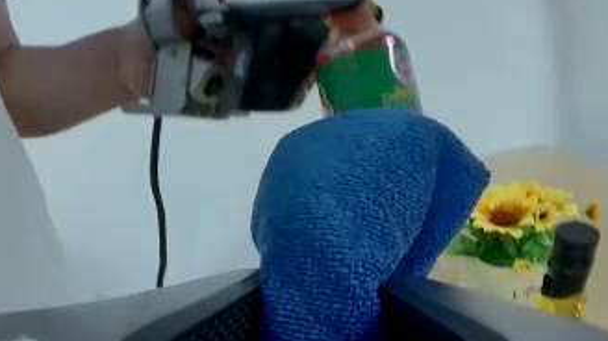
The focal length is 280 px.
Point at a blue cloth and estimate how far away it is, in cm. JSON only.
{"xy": [362, 197], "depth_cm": 8.5}
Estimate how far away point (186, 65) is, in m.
0.173
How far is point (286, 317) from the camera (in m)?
0.074
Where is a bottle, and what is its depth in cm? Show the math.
Location: (362, 67)
Endpoints: (315, 71), (407, 49)
Apparent size = √((407 − 315)² + (71 − 49)²) = 95 px
Real size ≈ 5.0 cm
Depth = focal length × real size / apparent size = 280 × 5.0 / 95 = 14.7 cm
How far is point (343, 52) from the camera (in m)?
0.140
